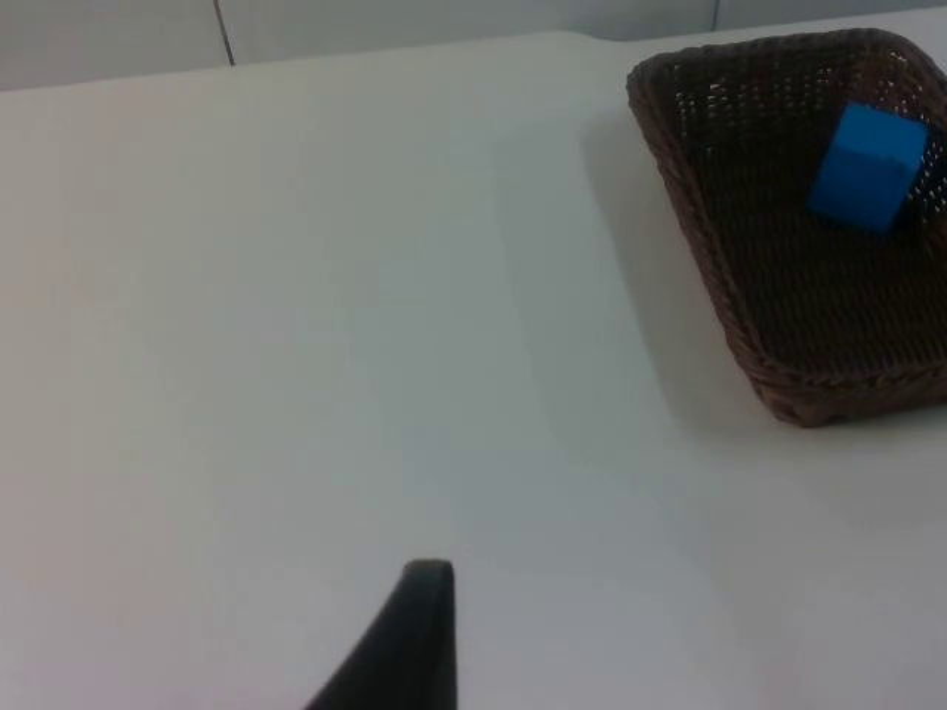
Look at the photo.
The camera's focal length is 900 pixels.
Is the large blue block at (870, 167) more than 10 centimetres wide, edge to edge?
No
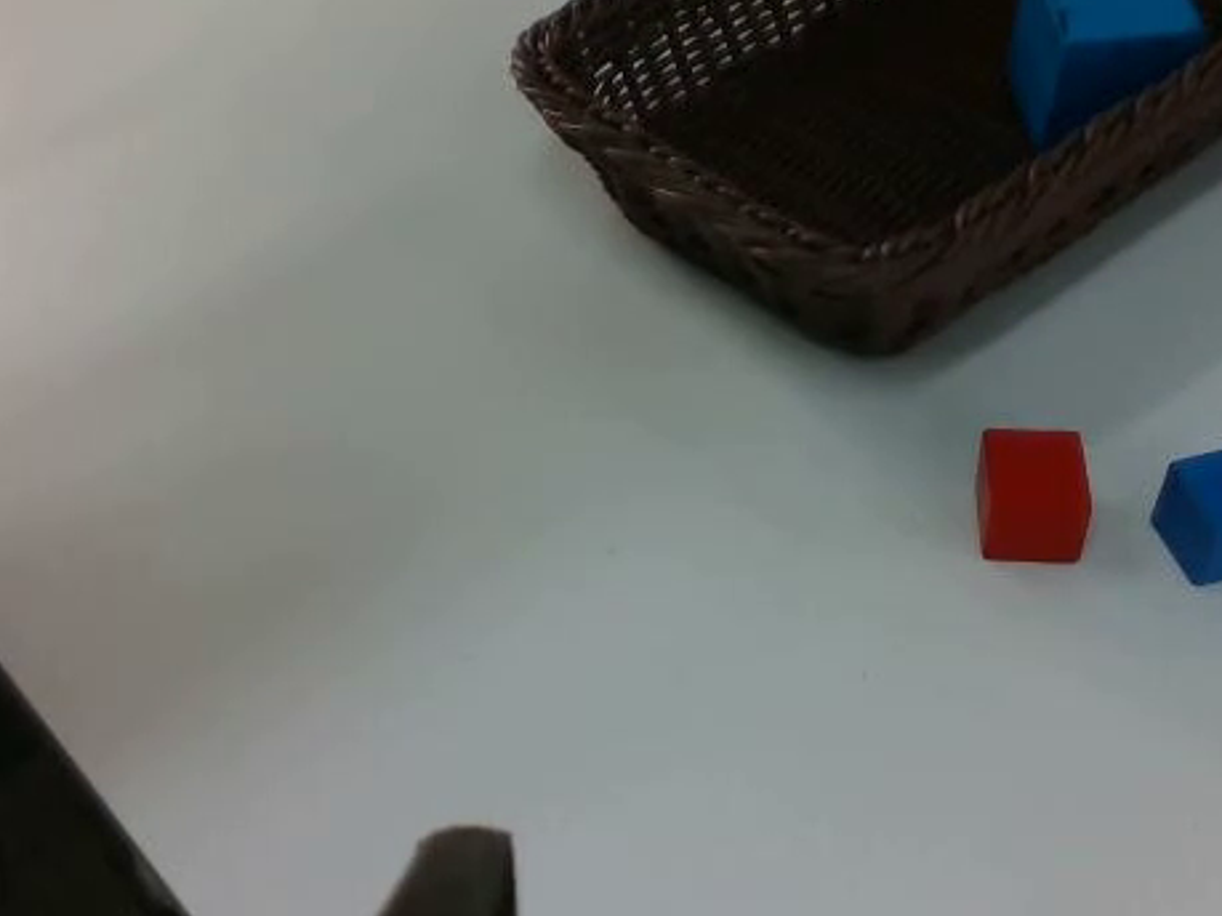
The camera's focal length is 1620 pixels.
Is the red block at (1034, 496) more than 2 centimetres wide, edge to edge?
Yes
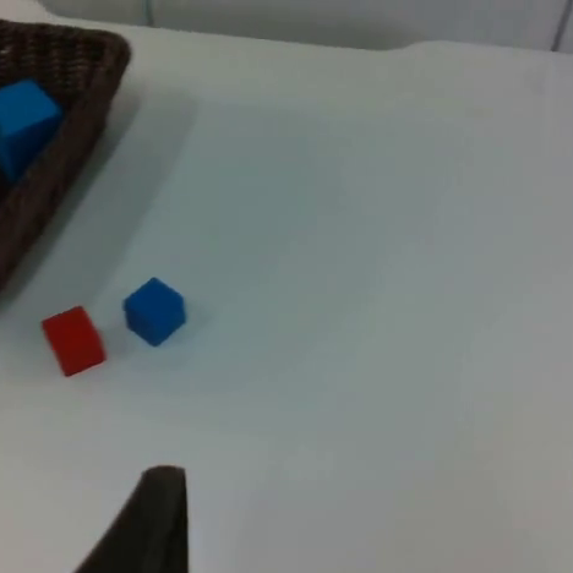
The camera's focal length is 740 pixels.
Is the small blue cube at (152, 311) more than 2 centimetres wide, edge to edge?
Yes
